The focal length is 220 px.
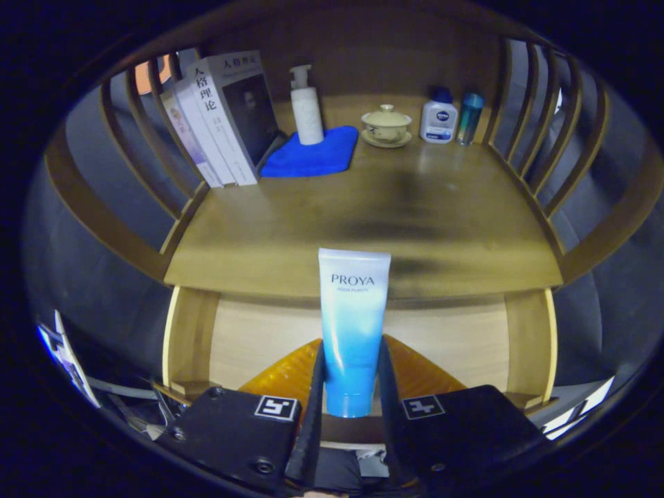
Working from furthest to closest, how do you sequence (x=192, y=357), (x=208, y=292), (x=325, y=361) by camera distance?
(x=208, y=292)
(x=192, y=357)
(x=325, y=361)

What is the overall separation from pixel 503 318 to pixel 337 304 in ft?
0.960

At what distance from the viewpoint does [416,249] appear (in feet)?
0.731

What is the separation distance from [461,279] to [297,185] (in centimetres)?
25.8

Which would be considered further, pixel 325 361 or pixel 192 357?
pixel 192 357

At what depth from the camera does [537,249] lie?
19.1 centimetres

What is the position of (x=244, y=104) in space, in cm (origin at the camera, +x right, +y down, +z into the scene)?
(-13.3, -23.7, 23.1)

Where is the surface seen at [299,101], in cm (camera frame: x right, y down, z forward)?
(-6.1, -27.1, 27.6)

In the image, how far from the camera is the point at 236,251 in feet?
0.842

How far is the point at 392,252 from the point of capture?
22.4 centimetres

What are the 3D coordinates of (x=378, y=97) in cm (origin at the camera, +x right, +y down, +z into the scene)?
(7.1, -30.3, 29.3)

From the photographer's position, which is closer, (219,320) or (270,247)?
(270,247)

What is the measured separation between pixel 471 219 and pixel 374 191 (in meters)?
0.133

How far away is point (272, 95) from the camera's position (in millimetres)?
293

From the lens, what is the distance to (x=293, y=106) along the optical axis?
0.290m

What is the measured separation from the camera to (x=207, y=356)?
283 mm

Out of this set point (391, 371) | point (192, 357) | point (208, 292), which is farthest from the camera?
point (208, 292)

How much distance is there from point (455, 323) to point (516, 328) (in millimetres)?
101

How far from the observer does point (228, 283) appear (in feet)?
0.764

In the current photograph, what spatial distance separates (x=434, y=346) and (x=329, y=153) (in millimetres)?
361

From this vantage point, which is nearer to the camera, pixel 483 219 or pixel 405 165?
pixel 483 219

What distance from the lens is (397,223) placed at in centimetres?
24.6

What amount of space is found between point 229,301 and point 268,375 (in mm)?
300
